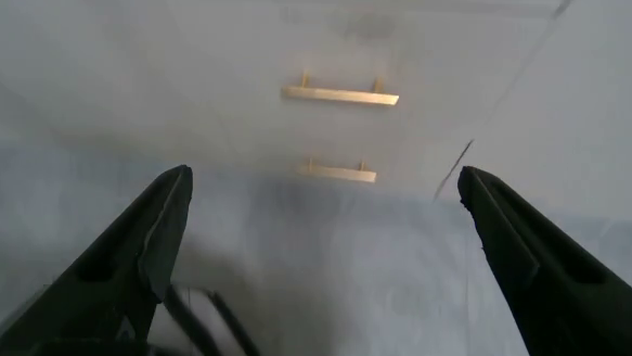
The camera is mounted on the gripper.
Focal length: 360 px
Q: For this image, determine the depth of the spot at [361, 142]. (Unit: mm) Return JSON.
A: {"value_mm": 609}
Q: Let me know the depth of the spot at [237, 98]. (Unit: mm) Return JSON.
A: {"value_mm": 537}
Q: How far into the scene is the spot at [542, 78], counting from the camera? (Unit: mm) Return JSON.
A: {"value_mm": 415}
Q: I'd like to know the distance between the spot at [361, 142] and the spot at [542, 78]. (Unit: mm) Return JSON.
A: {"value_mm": 271}
